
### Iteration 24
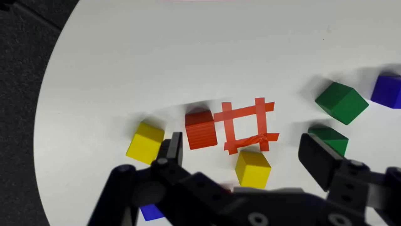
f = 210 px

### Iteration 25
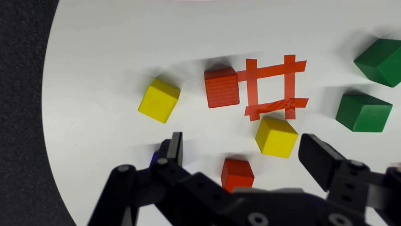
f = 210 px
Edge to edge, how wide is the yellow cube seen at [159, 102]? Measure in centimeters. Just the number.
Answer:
4.9
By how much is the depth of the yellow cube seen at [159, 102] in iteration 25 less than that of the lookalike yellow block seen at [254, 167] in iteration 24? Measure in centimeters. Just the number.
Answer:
6.2
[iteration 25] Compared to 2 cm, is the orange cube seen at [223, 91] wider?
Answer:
Yes
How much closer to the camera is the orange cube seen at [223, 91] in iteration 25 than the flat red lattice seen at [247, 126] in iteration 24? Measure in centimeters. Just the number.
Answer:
9.7
